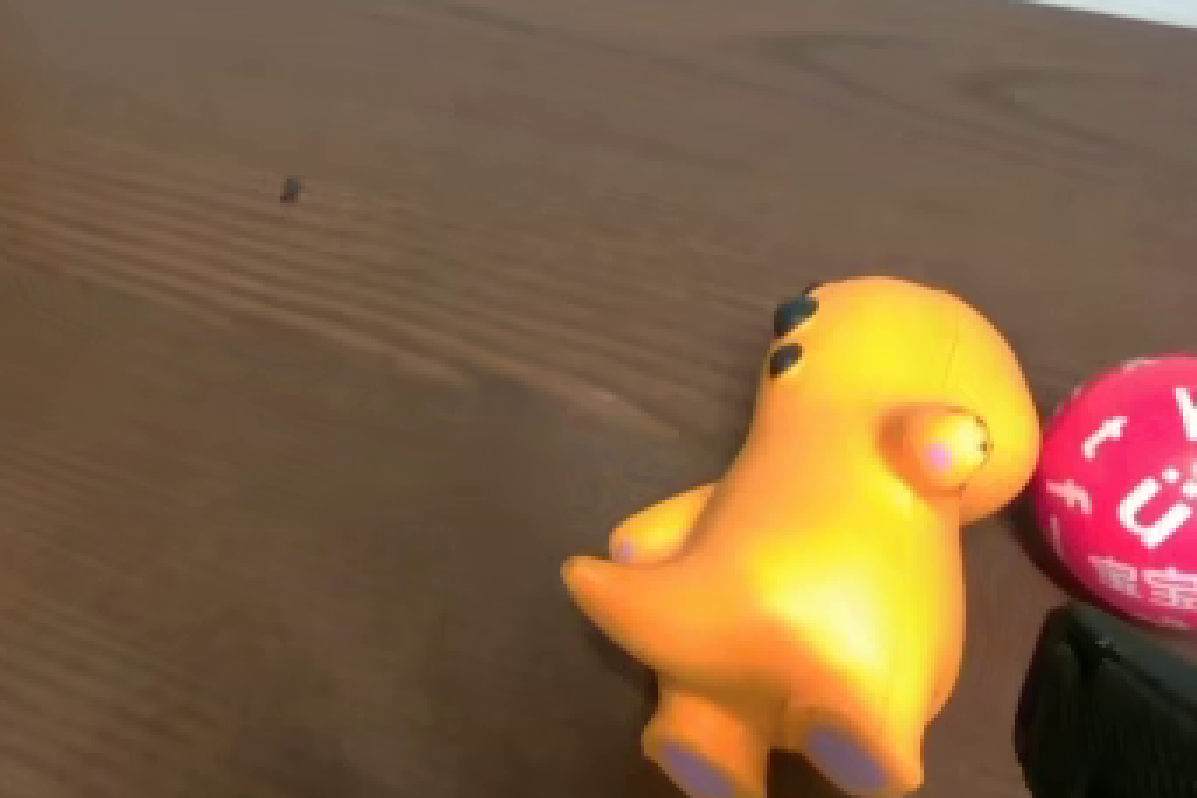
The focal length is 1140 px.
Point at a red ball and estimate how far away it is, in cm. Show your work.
Location: (1191, 495)
Endpoints: (1188, 358), (1188, 628)
Span in pixels = 628 − 358 = 270 px
Real span ≈ 6.1 cm
Depth = focal length × real span ÷ span in pixels = 1140 × 6.1 ÷ 270 = 25.8 cm
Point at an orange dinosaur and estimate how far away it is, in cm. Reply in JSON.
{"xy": [778, 582], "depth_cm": 21.1}
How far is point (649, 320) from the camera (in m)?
0.363
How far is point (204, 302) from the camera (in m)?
0.361
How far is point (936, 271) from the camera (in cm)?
38.9
